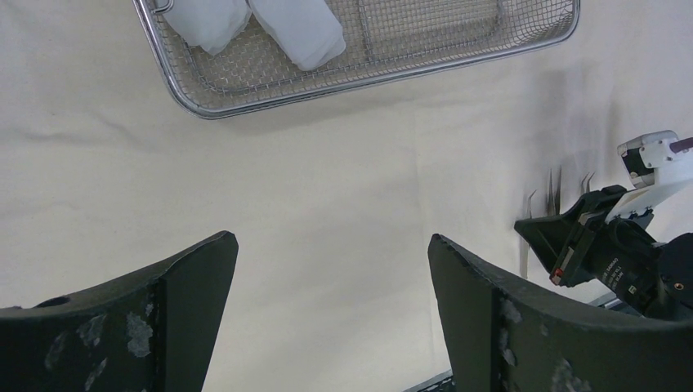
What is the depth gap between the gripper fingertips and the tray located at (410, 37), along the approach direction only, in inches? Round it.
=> About 10 inches.
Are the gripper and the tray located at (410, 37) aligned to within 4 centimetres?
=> No.
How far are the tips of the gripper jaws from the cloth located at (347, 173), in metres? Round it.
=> About 0.19 metres.
